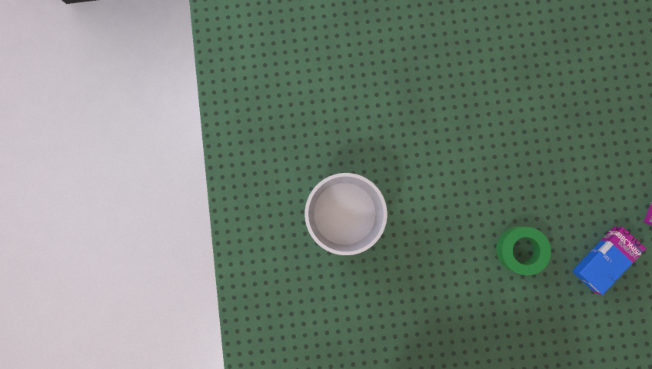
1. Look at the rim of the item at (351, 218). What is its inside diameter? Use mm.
81 millimeters
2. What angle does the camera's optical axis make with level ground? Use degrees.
86°
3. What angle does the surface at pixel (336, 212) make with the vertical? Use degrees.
90°
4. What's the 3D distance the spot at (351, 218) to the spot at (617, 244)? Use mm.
307 millimeters
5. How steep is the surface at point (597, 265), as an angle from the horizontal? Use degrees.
0°
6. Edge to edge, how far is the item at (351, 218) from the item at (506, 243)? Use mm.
143 millimeters
